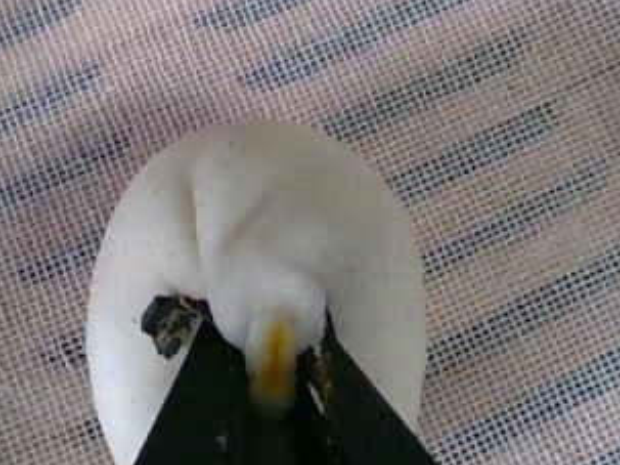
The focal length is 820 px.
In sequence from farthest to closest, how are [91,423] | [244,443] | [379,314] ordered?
[91,423], [379,314], [244,443]

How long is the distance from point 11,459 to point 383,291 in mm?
66

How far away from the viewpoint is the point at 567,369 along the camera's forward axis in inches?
5.70

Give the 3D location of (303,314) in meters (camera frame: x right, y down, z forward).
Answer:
(-0.001, 0.008, 0.086)

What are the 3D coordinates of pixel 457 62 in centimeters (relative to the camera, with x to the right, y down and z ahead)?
(2.6, -3.0, 14.9)

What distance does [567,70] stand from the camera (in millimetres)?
151

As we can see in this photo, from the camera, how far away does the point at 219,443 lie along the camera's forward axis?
74 mm

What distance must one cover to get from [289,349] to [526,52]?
0.291 ft

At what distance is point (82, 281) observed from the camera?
0.430 feet

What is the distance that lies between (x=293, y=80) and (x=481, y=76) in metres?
0.034

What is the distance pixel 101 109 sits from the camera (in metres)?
0.135

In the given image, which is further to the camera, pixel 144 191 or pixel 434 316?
pixel 434 316

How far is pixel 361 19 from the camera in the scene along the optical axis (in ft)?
0.482

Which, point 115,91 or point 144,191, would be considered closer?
point 144,191

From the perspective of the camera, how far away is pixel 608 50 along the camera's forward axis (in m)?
0.150

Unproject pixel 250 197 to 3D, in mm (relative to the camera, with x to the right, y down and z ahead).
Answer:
(-7, -4, 93)

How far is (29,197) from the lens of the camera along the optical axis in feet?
0.429

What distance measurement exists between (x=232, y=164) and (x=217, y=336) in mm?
22

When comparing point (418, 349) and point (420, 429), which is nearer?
point (418, 349)

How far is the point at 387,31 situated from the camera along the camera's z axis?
0.484 ft

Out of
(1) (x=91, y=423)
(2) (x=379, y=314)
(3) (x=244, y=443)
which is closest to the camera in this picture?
(3) (x=244, y=443)

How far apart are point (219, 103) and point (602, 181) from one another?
6.8 centimetres

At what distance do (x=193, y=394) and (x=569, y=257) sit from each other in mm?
89
